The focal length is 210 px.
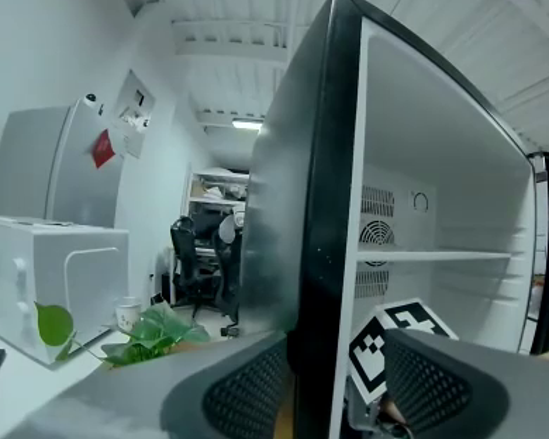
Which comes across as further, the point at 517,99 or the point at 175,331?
the point at 517,99

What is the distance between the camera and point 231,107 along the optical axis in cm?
340.2

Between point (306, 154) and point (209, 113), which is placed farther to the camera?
point (209, 113)

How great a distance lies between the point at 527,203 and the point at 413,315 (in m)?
0.30

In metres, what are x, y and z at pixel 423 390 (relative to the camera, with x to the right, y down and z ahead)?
(0.049, 0.064, 0.051)

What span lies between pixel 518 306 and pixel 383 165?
0.35m

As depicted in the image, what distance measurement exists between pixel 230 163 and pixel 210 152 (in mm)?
438

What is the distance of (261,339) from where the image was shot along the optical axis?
0.272 feet

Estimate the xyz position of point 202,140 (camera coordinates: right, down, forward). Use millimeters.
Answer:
(-1369, -1439, 3879)

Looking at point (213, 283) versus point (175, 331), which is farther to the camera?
point (213, 283)

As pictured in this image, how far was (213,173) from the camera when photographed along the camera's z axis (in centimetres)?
359.6

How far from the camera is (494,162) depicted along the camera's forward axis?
210mm

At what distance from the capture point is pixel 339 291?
0.303 feet

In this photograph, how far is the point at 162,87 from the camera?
2.03m

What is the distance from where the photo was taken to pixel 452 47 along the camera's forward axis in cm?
119.6

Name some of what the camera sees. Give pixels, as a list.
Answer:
- leafy plant (142, 338)

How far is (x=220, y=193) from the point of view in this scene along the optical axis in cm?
359.4

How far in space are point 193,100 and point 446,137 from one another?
384.7 centimetres
